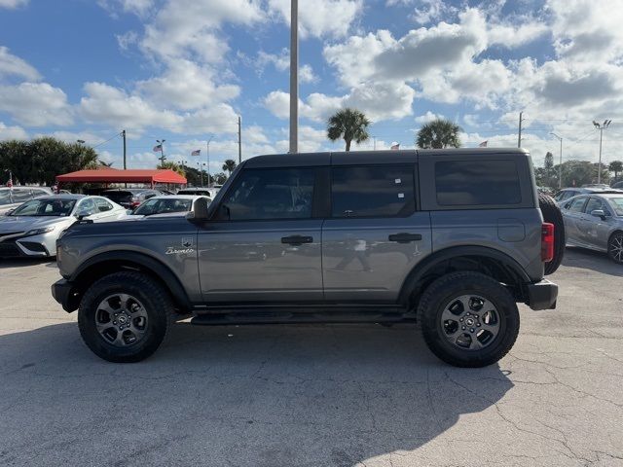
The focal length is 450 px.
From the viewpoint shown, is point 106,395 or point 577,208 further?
point 577,208

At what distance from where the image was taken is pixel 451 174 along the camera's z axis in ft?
13.5

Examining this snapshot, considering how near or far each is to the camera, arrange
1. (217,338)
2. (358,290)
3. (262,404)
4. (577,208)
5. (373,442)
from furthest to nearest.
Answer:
1. (577,208)
2. (217,338)
3. (358,290)
4. (262,404)
5. (373,442)

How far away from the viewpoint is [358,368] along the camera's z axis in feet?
13.4

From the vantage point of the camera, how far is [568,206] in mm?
11086

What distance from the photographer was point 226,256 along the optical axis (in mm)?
4098

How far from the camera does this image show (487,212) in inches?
157

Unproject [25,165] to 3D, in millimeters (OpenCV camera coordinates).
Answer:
(-28637, -6781, 45156)

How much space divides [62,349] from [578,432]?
182 inches

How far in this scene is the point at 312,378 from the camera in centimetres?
387

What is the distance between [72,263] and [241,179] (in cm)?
179

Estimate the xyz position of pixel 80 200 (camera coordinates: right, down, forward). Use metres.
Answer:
(-5.57, -0.79, 10.86)

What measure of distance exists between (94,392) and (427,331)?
2.83 meters

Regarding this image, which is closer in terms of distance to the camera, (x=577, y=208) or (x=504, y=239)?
(x=504, y=239)

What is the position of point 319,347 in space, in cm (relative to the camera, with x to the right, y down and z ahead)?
(9, 118, 463)

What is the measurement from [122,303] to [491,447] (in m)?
3.28

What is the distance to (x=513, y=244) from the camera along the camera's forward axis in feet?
12.9

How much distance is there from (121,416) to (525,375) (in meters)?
3.29

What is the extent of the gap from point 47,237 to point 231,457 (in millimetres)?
8234

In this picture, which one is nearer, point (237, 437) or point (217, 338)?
point (237, 437)

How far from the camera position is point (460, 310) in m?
4.01

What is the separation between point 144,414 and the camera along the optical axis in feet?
10.8

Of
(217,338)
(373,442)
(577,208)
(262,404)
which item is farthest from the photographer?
(577,208)
